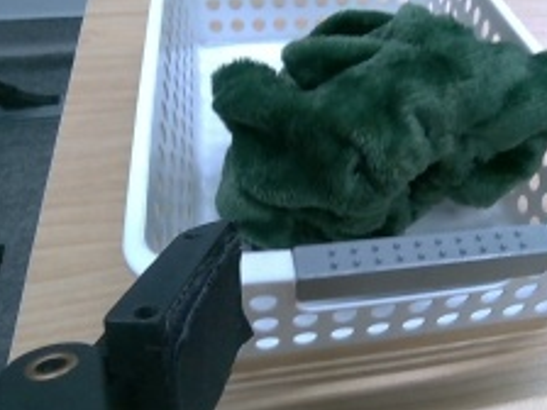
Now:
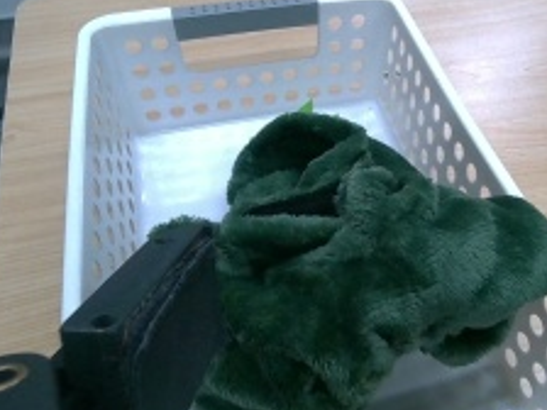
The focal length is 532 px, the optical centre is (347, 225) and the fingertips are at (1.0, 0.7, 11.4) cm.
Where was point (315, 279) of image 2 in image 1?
[363, 76]
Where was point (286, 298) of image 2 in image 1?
[336, 91]
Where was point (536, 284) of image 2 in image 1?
out of view
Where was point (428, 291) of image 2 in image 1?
[465, 84]
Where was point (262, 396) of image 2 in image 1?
[306, 185]
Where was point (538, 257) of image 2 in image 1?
out of view
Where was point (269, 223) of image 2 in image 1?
[325, 42]
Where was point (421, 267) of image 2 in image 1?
[459, 61]
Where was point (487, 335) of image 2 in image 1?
[513, 164]
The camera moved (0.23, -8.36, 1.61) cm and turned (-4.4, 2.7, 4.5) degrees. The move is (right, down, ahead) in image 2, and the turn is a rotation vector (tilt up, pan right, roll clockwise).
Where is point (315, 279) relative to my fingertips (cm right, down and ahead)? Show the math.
In image 1: (363, 76)
Lens distortion: small
Without the rotation = (363, 76) rotated by (4.4, -2.7, -4.5) degrees = (324, 31)
Parallax in y = 31 − 279 = -248 px
Pixels from centre = 31 − 225 = -194 px
Depth = (focal length × move down − pixels from centre × move ahead) ÷ parallax = (532 × (-8.36) − (-194) × 1.61) ÷ (-248) = (-4447.52 − (-312.34)) ÷ (-248) = -4135.18 ÷ (-248) = 16.7 cm
Right of the camera = (x − centre x) × depth ÷ focal length = (315 − 347) × 16.7 ÷ 532 = -1.0 cm
Down from the camera = (y − centre y) × depth ÷ focal length = (279 − 225) × 16.7 ÷ 532 = 1.7 cm
Offset = (right, down, depth) − fingertips = (-1.0, 1.7, 16.7) − (1.0, 0.7, 11.4) = (-2.0, 1.0, 5.3) cm
Between the fingers? no
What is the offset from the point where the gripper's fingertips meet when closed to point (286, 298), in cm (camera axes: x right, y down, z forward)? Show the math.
In image 1: (336, 91)
Lens distortion: small
Without the rotation = (336, 91) rotated by (4.4, -2.7, -4.5) degrees = (298, 49)
Parallax in y = 49 − 298 = -249 px
Pixels from centre = 49 − 225 = -176 px
Depth = (focal length × move down − pixels from centre × move ahead) ÷ parallax = (532 × (-8.36) − (-176) × 1.61) ÷ (-249) = (-4447.52 − (-283.36)) ÷ (-249) = -4164.16 ÷ (-249) = 16.7 cm
Right of the camera = (x − centre x) × depth ÷ focal length = (286 − 347) × 16.7 ÷ 532 = -1.9 cm
Down from the camera = (y − centre y) × depth ÷ focal length = (298 − 225) × 16.7 ÷ 532 = 2.3 cm
Offset = (right, down, depth) − fingertips = (-1.9, 2.3, 16.7) − (1.0, 0.7, 11.4) = (-2.9, 1.6, 5.3) cm
Between the fingers? no
